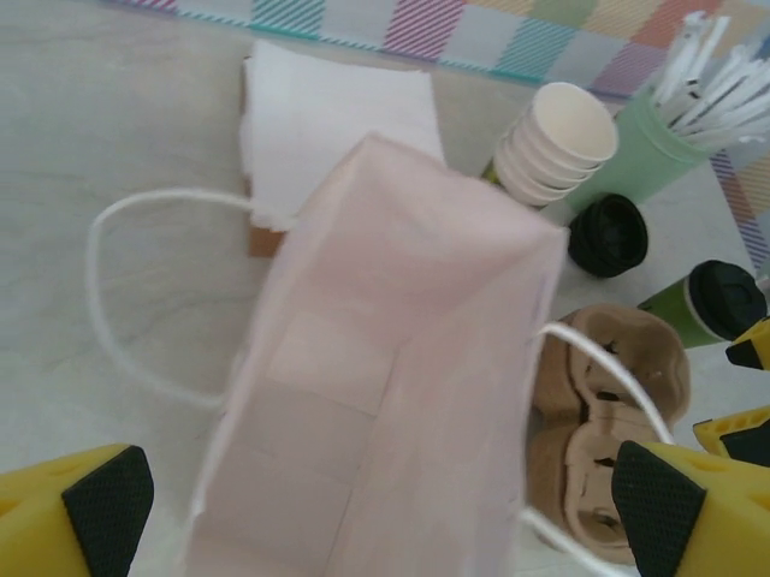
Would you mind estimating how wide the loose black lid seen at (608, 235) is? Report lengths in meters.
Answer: 0.096 meters
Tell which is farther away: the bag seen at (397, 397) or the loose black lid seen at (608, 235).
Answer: the loose black lid
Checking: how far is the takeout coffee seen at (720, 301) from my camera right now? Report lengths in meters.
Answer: 0.466 meters
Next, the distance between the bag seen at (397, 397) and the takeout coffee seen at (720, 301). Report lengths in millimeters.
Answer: 338 millimeters
